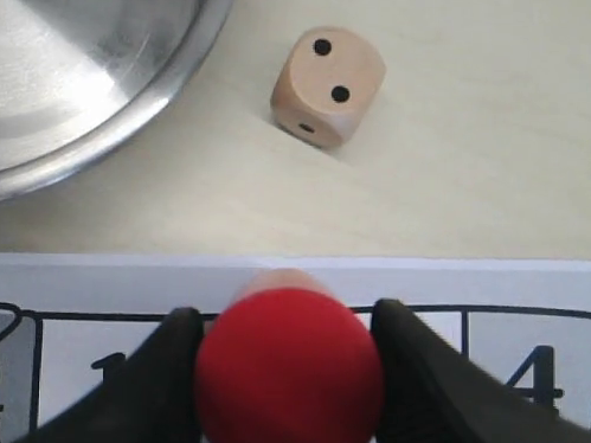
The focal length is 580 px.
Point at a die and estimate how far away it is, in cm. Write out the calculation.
Pixel: (331, 77)
Edge pixels: (300, 138), (353, 34)
Span in the image = √((353 − 300)² + (138 − 34)²) = 117 px
Real span ≈ 3.9 cm
Distance from the camera = focal length × real span / span in the image = 580 × 3.9 / 117 = 19.3 cm
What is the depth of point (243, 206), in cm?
20.1
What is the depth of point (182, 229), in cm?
19.9
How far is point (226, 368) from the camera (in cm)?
10.2
